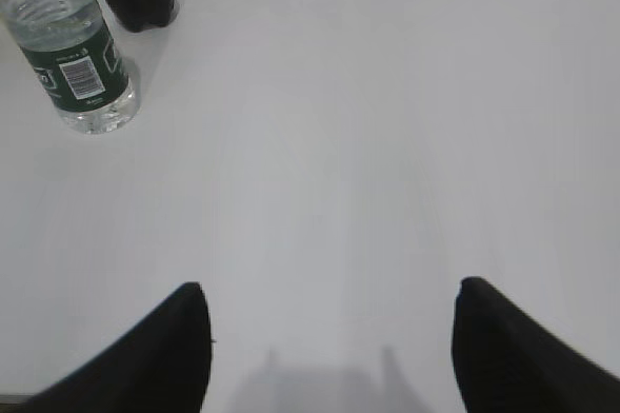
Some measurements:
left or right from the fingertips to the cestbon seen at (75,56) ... Left
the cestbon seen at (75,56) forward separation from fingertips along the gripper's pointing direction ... 245 mm
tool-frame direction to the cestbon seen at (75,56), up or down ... Up
